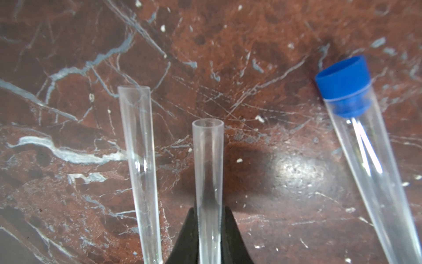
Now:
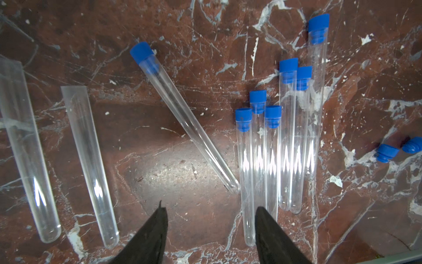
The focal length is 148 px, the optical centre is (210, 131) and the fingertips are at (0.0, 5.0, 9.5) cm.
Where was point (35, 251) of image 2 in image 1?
out of view
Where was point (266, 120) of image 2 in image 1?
out of view
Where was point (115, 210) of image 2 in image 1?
out of view
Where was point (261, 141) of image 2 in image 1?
out of view
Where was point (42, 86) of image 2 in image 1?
[167, 117]
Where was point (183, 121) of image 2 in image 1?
[369, 190]
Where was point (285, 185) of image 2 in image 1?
out of view
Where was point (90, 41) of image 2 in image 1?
[241, 53]
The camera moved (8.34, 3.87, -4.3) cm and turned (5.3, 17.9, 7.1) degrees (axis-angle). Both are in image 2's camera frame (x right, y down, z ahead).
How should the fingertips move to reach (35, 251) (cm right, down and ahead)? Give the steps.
In image 1: out of view, so can't triangulate
Estimated depth ≈ 14.9 cm
Right of the camera ≈ -17.7 cm
Down from the camera ≈ 11.3 cm
Offset = (right, down, depth) - fingertips = (-17.7, 11.3, 14.9) - (0.0, 5.0, 9.5) = (-17.7, 6.3, 5.4) cm
Between the fingers? no
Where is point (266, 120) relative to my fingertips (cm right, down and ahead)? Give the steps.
In image 1: out of view, so can't triangulate
Estimated depth ≈ 15.0 cm
Right of the camera = (x - centre x) × depth / focal length = (266 - 210) × 15.0 / 148 = 5.7 cm
Down from the camera = (y - centre y) × depth / focal length = (120 - 131) × 15.0 / 148 = -1.1 cm
Offset = (right, down, depth) - fingertips = (5.7, -1.1, 15.0) - (0.0, 5.0, 9.5) = (5.7, -6.1, 5.5) cm
Between the fingers? no
